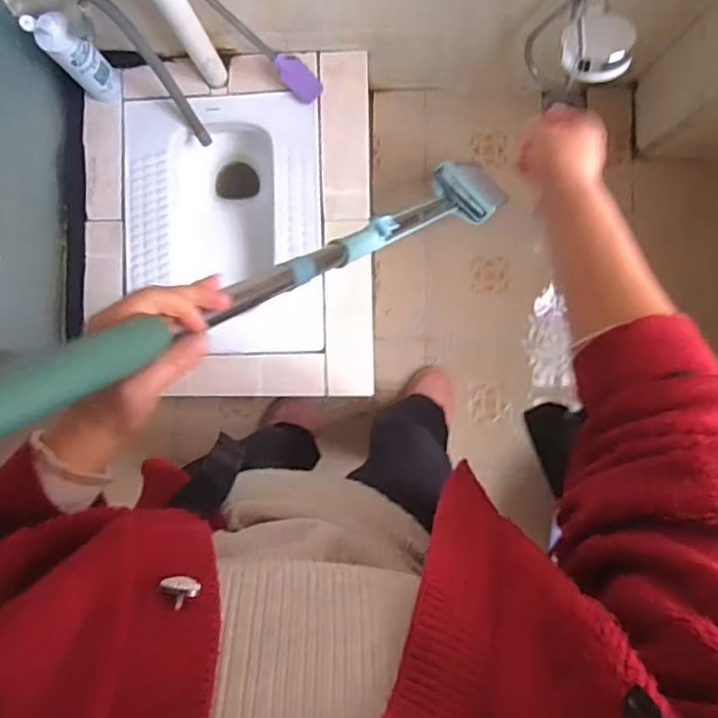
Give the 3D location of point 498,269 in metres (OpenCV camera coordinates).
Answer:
(0.326, -0.213, 1.436)

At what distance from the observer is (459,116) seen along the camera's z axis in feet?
4.490

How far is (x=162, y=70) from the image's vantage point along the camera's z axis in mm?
1130

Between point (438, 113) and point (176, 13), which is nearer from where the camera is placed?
point (176, 13)

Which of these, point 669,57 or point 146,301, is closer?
point 146,301

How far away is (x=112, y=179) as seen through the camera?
125.9 cm

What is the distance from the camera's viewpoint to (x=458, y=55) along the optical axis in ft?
4.030

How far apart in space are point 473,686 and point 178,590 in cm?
12.8

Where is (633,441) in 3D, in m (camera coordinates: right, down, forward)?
(0.158, 0.046, 0.364)

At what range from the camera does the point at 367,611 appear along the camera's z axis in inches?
11.24

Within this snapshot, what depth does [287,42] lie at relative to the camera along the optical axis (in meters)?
1.171

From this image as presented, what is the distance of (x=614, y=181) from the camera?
143.6 cm

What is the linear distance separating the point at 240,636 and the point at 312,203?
1.074 m

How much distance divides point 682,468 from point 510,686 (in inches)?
6.10

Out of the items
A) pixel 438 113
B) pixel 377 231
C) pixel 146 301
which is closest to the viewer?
pixel 146 301

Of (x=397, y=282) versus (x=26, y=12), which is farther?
(x=397, y=282)

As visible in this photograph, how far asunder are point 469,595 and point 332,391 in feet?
3.180

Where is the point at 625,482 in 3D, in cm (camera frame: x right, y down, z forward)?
(14.8, 6.8, 35.3)

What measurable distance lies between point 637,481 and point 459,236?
1137 mm

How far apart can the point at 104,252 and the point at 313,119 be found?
1.740 ft

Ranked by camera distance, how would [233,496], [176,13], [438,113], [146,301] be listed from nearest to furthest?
[146,301] → [233,496] → [176,13] → [438,113]

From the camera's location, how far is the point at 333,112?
1209mm

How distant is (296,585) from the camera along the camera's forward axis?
29.6 centimetres
